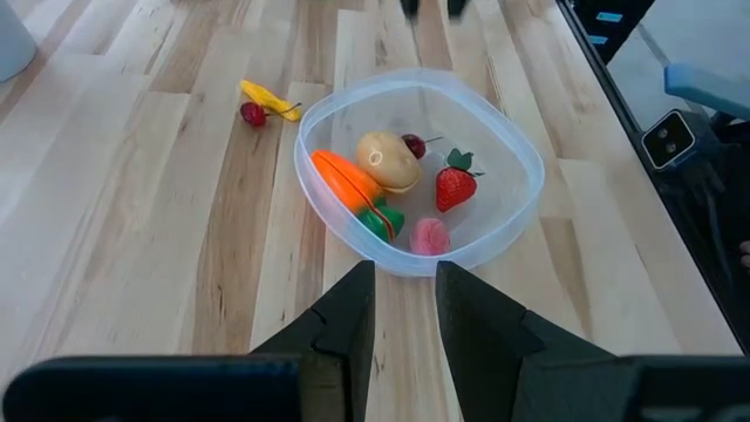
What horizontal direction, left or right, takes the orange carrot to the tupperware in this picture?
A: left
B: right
B

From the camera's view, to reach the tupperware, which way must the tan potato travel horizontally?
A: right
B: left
A

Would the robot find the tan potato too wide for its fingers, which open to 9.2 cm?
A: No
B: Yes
A

